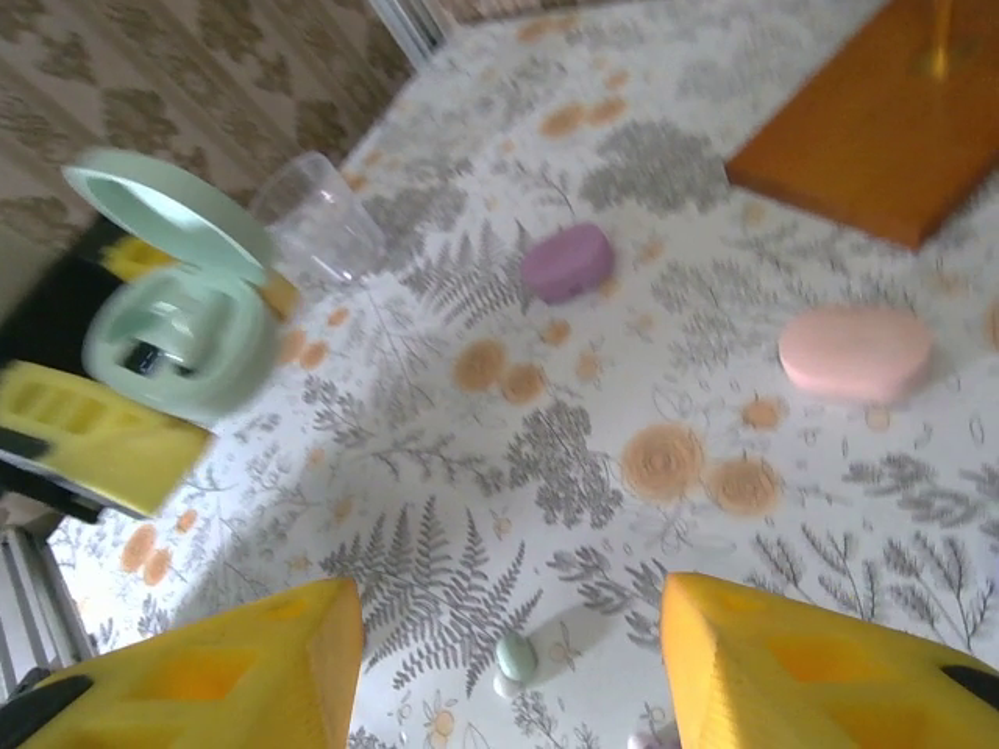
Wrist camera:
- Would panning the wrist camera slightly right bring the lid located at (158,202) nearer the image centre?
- no
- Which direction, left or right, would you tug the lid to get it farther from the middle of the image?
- left
